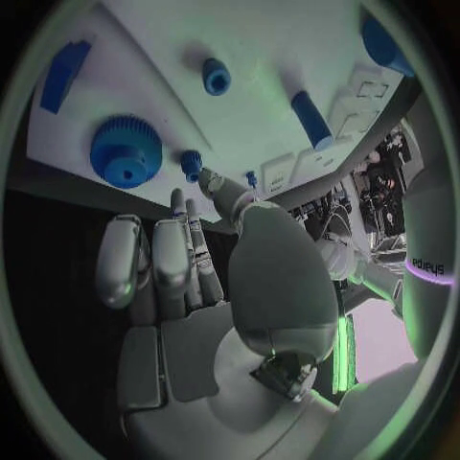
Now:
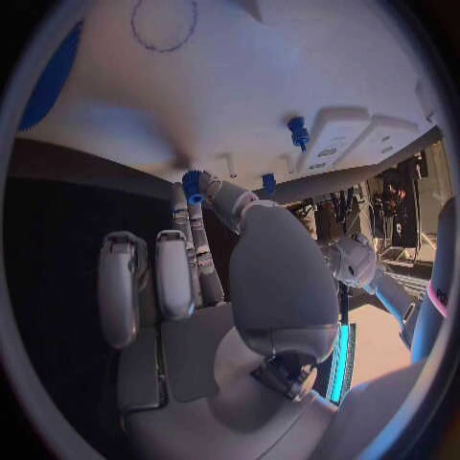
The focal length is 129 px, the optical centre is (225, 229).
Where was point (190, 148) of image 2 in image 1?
[195, 195]
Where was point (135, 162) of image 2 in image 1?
[166, 203]
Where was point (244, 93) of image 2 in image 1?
[219, 171]
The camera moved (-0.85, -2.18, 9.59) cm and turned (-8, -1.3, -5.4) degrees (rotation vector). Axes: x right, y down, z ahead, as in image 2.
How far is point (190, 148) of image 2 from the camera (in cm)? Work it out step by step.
Same point in image 1: (195, 195)
Lens distortion: too large to triangulate
Depth ≈ 9.6 cm
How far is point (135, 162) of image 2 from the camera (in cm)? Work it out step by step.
Same point in image 1: (166, 203)
Lens distortion: too large to triangulate
Depth ≈ 8.8 cm
